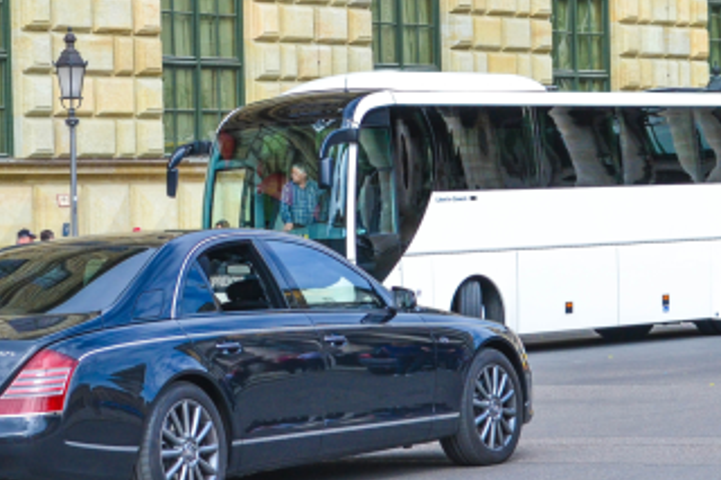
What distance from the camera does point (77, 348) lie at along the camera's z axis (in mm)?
10307

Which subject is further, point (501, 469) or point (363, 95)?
point (363, 95)

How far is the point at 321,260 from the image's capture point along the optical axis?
12358 millimetres

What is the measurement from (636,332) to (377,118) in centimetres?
733

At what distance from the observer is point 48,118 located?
3052 centimetres

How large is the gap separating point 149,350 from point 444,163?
46.8 feet

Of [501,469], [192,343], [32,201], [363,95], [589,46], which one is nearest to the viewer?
[192,343]

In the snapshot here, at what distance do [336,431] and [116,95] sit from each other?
20.0 m

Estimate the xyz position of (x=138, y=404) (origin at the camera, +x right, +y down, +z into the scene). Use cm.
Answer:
(-110, 81, 1046)

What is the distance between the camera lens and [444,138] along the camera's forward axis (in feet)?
81.0

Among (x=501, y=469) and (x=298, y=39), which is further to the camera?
(x=298, y=39)

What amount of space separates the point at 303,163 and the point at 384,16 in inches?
460

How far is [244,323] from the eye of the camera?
37.2 feet

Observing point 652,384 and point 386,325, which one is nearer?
point 386,325

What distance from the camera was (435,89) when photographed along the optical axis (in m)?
24.9

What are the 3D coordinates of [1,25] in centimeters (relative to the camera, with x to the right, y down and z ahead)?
(-517, -308, 3031)

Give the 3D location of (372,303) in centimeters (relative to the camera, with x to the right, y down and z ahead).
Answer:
(7, 37, 1235)

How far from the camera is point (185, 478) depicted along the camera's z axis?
10819 mm

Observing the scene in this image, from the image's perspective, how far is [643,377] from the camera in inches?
814

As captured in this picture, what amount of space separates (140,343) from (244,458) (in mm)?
991

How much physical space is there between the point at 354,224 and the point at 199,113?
9555 millimetres

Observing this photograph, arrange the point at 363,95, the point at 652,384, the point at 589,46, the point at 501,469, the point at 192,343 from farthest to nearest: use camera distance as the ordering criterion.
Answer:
the point at 589,46, the point at 363,95, the point at 652,384, the point at 501,469, the point at 192,343

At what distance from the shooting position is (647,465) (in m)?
12.9
